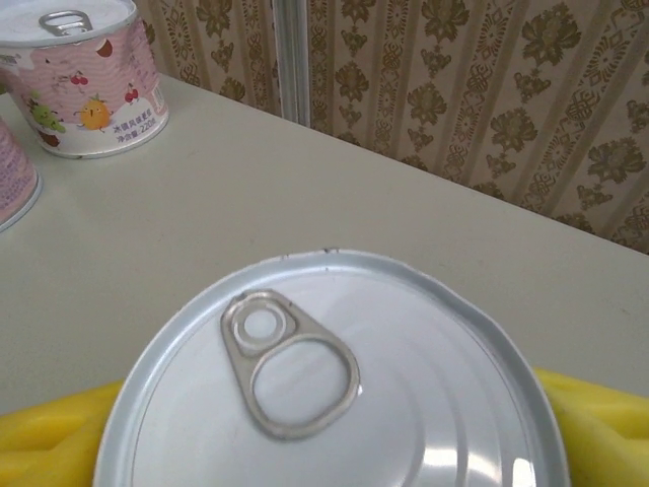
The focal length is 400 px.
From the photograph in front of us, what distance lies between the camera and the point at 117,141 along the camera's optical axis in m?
0.213

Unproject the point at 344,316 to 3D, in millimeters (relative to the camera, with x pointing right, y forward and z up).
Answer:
(3, 80, -15)

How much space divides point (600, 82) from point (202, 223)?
1.784 feet

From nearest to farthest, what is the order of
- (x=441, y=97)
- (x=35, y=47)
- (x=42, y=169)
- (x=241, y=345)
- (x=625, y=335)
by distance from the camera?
(x=241, y=345) < (x=625, y=335) < (x=35, y=47) < (x=42, y=169) < (x=441, y=97)

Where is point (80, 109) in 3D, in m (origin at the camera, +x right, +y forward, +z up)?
(-0.123, 0.195, 0.067)

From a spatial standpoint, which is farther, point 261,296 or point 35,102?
point 35,102

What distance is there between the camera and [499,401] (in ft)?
0.228

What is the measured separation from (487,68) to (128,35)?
50.9 cm

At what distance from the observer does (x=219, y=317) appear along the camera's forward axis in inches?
3.12

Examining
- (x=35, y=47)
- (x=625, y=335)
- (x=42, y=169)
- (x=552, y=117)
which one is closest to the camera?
(x=625, y=335)

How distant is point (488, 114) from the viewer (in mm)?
596

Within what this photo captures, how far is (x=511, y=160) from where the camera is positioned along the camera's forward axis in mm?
622

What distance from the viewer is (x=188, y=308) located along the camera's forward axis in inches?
3.06

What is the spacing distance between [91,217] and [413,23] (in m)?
0.551

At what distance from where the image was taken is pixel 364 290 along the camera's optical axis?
0.084m

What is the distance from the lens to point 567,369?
136 millimetres

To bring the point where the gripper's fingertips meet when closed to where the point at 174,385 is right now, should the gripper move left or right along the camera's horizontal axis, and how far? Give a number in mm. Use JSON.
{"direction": "left", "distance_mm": 29}

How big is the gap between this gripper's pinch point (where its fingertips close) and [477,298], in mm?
86

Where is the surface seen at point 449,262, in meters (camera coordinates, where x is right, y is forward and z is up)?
(0.052, 0.169, -0.008)

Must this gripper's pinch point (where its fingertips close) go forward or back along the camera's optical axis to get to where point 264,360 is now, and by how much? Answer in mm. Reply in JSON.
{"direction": "back", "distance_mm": 21}

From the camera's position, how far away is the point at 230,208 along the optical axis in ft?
0.625

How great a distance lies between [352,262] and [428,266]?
0.088m

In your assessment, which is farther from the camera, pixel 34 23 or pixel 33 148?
pixel 33 148

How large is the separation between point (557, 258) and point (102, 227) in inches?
8.04

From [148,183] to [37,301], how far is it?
3.00 inches

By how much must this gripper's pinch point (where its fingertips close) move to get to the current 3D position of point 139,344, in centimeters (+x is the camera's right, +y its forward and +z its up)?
(-7.0, 4.8, -0.2)
